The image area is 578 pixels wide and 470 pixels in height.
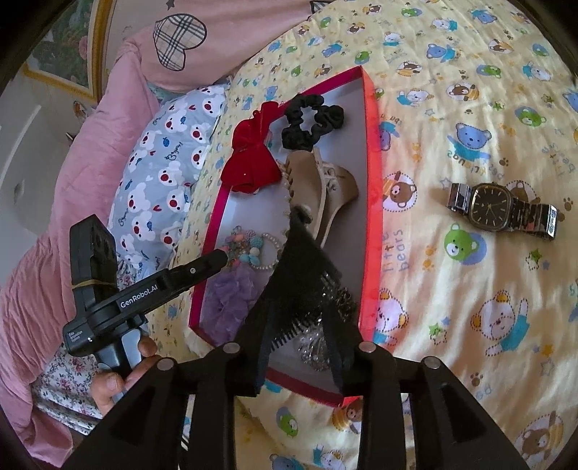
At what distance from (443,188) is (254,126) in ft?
0.776

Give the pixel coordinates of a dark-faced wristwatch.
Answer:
[499, 210]

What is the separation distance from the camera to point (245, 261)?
212 mm

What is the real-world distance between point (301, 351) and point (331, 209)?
4.06 inches

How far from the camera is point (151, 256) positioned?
44.3cm

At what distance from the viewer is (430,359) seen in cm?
6.6

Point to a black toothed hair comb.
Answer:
(307, 307)

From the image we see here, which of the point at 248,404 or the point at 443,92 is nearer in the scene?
the point at 443,92

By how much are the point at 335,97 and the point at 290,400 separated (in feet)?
0.954

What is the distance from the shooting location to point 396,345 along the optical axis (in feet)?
0.368

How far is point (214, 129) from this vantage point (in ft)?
1.593

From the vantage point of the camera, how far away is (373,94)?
0.547ft

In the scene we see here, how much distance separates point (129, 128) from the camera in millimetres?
476

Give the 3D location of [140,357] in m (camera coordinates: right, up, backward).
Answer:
(-0.116, -0.083, -0.124)

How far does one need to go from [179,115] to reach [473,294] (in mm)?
640

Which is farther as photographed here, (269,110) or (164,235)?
(164,235)

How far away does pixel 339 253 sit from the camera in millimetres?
159

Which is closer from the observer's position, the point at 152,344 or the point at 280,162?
the point at 152,344

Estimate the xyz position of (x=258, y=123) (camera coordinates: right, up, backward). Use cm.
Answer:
(-4.6, 16.1, -25.3)
